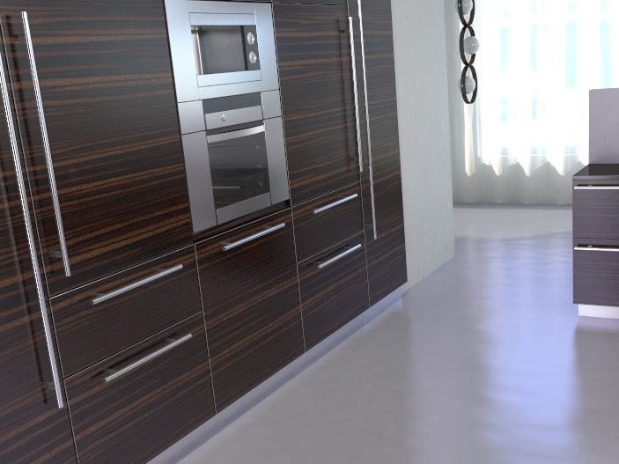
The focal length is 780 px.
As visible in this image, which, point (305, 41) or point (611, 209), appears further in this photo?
point (611, 209)

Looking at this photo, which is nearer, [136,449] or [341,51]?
[136,449]

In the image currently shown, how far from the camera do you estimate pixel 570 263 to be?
228 inches

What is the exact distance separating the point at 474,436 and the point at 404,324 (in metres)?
1.52

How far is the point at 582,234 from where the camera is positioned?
4495mm

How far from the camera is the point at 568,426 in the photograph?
3.31 meters

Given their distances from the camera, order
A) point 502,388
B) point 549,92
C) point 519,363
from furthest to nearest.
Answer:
point 549,92, point 519,363, point 502,388

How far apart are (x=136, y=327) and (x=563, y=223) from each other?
16.7ft

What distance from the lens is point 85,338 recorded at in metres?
2.82

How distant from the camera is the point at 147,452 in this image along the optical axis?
311 centimetres

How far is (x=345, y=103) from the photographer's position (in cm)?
449

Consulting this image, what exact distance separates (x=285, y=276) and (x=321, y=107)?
3.14 feet

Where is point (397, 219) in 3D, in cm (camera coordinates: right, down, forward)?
(58, -8, 517)

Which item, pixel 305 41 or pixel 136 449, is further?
pixel 305 41

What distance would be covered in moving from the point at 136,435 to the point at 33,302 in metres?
0.76

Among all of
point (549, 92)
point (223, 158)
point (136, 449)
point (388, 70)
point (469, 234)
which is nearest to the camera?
point (136, 449)

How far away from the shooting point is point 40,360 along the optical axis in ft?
8.66

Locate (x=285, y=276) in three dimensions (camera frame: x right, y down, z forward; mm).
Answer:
(-121, 225, 3982)

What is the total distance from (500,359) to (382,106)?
5.75ft

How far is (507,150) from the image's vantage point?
8079 millimetres

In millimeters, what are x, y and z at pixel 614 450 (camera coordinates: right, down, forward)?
(1218, 873, 3083)

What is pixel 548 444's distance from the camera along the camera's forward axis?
3.18 m

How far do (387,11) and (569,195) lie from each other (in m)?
3.74
